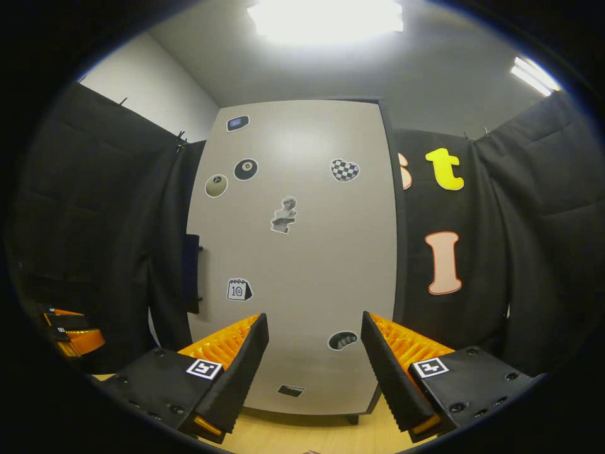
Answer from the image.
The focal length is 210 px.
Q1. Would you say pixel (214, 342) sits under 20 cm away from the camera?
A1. Yes

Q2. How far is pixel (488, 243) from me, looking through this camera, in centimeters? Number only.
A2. 62.6

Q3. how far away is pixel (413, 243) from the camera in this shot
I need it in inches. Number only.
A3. 32.2

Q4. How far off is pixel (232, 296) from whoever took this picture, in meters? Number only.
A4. 0.311

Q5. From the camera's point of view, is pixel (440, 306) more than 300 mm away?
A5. Yes

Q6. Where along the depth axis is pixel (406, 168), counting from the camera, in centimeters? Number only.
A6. 91.2

